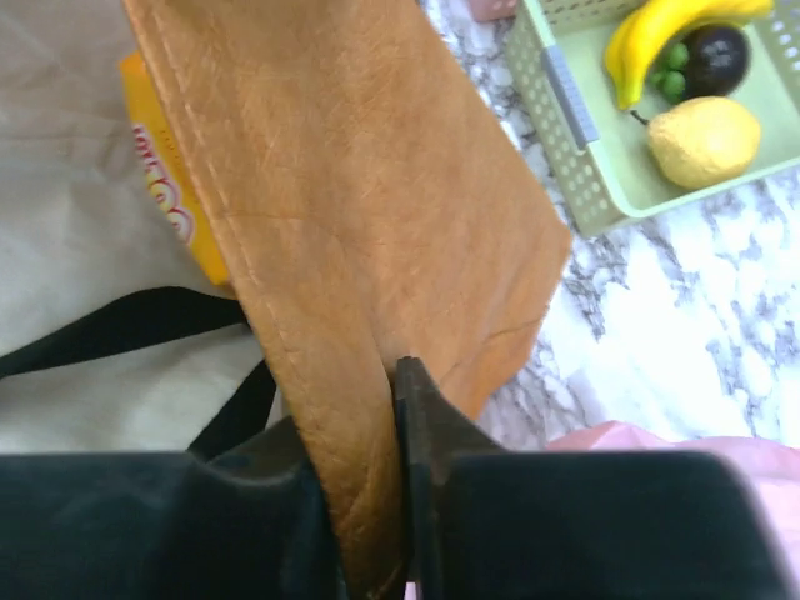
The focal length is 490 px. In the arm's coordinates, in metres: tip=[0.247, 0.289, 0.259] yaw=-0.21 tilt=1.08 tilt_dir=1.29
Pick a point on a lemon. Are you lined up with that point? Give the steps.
Lemon: pixel (704, 141)
Spot straight below the gripper: (356, 389)
Error right in the image ≈ 0.270 m
Error up in the image ≈ 0.190 m
Image right, in the arm's axes = (cos(yaw), sin(yaw)) = (cos(-0.21), sin(-0.21)) = (0.978, -0.208)
Image up, in the arm's axes = (-sin(yaw), cos(yaw)) = (0.208, 0.978)
Move = error right × image right + error up × image up = 0.270 × (0.978, -0.208) + 0.190 × (0.208, 0.978) = (0.304, 0.130) m
Target = tip + move = (0.247, 0.289) + (0.304, 0.130) = (0.551, 0.419) m
Length of the move = √(0.304² + 0.130²) = 0.331 m
Lined up (within 0.02 m)? 0.331 ≥ 0.02, so no
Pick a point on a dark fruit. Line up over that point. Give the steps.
Dark fruit: pixel (716, 56)
Spot straight below the gripper: (356, 389)
Error right in the image ≈ 0.300 m
Error up in the image ≈ 0.273 m
Image right, in the arm's axes = (cos(yaw), sin(yaw)) = (cos(-0.21), sin(-0.21)) = (0.978, -0.208)
Image up, in the arm's axes = (-sin(yaw), cos(yaw)) = (0.208, 0.978)
Move = error right × image right + error up × image up = 0.300 × (0.978, -0.208) + 0.273 × (0.208, 0.978) = (0.350, 0.205) m
Target = tip + move = (0.247, 0.289) + (0.350, 0.205) = (0.597, 0.494) m
Length of the move = √(0.350² + 0.205²) = 0.406 m
Lined up to begin with (within 0.02 m)? 0.406 ≥ 0.02, so no
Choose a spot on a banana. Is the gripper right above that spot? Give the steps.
Banana: pixel (656, 28)
Spot straight below the gripper: (356, 389)
Error right in the image ≈ 0.245 m
Error up in the image ≈ 0.295 m
Image right, in the arm's axes = (cos(yaw), sin(yaw)) = (cos(-0.21), sin(-0.21)) = (0.978, -0.208)
Image up, in the arm's axes = (-sin(yaw), cos(yaw)) = (0.208, 0.978)
Move = error right × image right + error up × image up = 0.245 × (0.978, -0.208) + 0.295 × (0.208, 0.978) = (0.301, 0.238) m
Target = tip + move = (0.247, 0.289) + (0.301, 0.238) = (0.548, 0.527) m
Length of the move = √(0.301² + 0.238²) = 0.384 m
Lined up (within 0.02 m)? 0.384 ≥ 0.02, so no
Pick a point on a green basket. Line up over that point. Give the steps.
Green basket: pixel (550, 100)
Spot straight below the gripper: (356, 389)
Error right in the image ≈ 0.151 m
Error up in the image ≈ 0.225 m
Image right, in the arm's axes = (cos(yaw), sin(yaw)) = (cos(-0.21), sin(-0.21)) = (0.978, -0.208)
Image up, in the arm's axes = (-sin(yaw), cos(yaw)) = (0.208, 0.978)
Move = error right × image right + error up × image up = 0.151 × (0.978, -0.208) + 0.225 × (0.208, 0.978) = (0.194, 0.189) m
Target = tip + move = (0.247, 0.289) + (0.194, 0.189) = (0.441, 0.478) m
Length of the move = √(0.194² + 0.189²) = 0.271 m
Lined up to begin with (within 0.02 m)? 0.271 ≥ 0.02, so no
